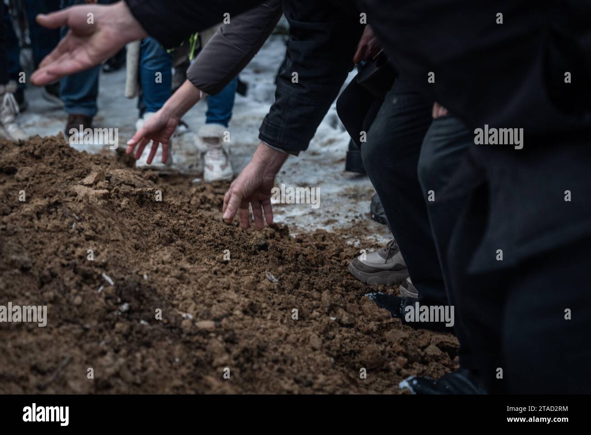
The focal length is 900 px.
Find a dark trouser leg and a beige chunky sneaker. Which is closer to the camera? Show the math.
Dark trouser leg: pixel (434, 181), depth ≈ 250.0 cm
Beige chunky sneaker: pixel (380, 266), depth ≈ 322.1 cm
Comparison: 250.0 < 322.1
Closer to the camera: dark trouser leg
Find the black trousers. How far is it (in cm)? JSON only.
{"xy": [403, 184], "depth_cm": 283.1}
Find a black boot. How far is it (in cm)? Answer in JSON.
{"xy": [445, 384], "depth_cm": 254.9}
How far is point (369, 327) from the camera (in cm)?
284.8
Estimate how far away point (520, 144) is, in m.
2.15
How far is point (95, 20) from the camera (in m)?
2.30
